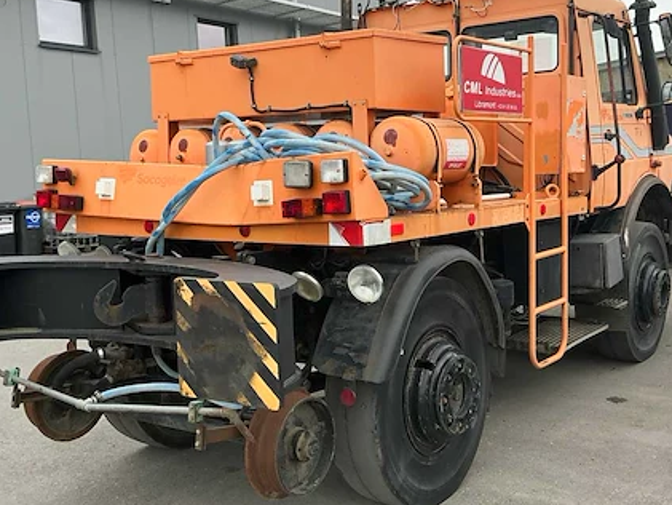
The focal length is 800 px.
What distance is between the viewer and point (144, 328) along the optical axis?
10.9 ft

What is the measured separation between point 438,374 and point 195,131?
1.78 m

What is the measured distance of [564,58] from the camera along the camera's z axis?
186 inches

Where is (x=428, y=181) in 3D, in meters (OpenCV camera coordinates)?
(0.40, -0.31, 3.44)

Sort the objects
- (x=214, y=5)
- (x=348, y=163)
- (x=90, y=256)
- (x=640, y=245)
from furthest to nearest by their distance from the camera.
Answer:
(x=214, y=5) → (x=640, y=245) → (x=90, y=256) → (x=348, y=163)

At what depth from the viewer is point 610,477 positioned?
391cm

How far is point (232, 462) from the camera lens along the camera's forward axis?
425cm

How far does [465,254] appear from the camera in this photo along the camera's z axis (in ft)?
12.2

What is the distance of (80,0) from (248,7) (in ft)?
12.1

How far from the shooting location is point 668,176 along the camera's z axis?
21.9 feet

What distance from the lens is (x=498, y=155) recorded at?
4787 millimetres

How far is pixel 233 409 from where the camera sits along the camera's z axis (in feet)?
9.95

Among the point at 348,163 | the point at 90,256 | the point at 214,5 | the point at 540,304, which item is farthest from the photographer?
the point at 214,5

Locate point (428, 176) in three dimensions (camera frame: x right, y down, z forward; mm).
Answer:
(419, -344, 3604)

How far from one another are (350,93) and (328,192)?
2.67 ft

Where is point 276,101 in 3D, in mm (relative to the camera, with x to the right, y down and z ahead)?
(-293, -748, 3938)

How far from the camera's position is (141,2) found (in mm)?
15375

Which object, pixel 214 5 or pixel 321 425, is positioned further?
pixel 214 5

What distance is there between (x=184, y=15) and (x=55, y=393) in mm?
14069

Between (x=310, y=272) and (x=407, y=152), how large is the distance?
0.70 metres

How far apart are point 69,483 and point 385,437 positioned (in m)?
1.73

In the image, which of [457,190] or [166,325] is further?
[457,190]

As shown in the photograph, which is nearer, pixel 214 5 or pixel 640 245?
pixel 640 245
